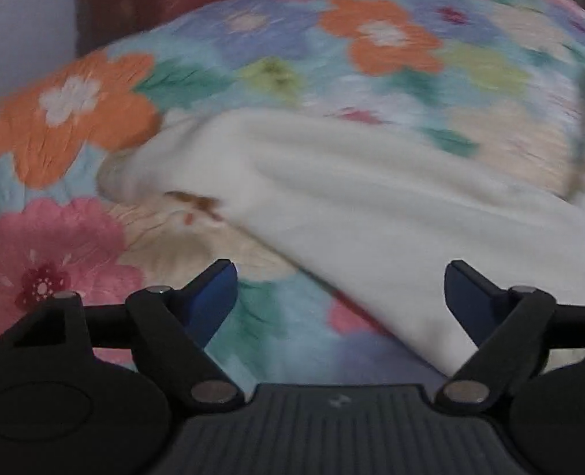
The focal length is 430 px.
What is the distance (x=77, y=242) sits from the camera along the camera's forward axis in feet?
0.94

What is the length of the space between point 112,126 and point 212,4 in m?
0.22

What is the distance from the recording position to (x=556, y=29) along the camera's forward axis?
59.8 centimetres

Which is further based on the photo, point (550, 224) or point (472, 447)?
point (550, 224)

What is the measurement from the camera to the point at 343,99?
395 mm

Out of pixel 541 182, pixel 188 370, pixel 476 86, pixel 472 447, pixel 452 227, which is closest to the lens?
pixel 472 447

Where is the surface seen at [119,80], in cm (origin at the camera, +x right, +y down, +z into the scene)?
(-16.7, -14.1, 36.6)

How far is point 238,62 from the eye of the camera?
0.40 metres

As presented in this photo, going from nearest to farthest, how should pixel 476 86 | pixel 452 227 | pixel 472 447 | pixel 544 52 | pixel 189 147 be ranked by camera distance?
pixel 472 447
pixel 189 147
pixel 452 227
pixel 476 86
pixel 544 52

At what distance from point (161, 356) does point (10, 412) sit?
0.101 feet

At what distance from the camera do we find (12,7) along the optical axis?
0.53 meters

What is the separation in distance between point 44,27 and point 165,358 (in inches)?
30.56

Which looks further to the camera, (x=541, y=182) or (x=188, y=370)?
(x=541, y=182)

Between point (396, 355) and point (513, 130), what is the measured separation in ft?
0.94

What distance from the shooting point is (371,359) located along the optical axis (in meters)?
0.27

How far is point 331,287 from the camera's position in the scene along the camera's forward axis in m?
0.30

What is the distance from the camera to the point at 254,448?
0.05 m

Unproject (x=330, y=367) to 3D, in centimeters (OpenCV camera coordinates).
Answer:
(2.3, 8.3, 26.5)

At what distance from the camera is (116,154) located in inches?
12.83

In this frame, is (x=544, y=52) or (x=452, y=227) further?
(x=544, y=52)

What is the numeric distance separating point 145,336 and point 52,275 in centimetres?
23.3

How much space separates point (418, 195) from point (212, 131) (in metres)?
0.16

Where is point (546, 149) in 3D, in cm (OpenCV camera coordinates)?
(27.5, -8.8, 40.4)
